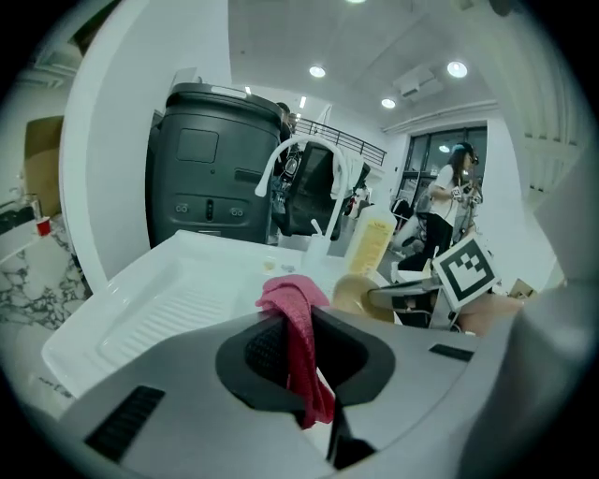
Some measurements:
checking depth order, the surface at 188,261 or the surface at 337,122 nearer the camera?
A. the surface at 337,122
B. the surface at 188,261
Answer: B
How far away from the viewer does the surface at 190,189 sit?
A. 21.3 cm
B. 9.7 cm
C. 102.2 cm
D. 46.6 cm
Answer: D
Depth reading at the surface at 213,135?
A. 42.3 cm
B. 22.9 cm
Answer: A
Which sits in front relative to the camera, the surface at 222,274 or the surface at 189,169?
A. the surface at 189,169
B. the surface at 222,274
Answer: B
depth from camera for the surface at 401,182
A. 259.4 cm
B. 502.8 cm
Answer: B
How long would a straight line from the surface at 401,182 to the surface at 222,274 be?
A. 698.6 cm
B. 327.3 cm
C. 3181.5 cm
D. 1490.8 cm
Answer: A
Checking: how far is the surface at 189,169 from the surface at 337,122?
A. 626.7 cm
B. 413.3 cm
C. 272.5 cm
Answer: A
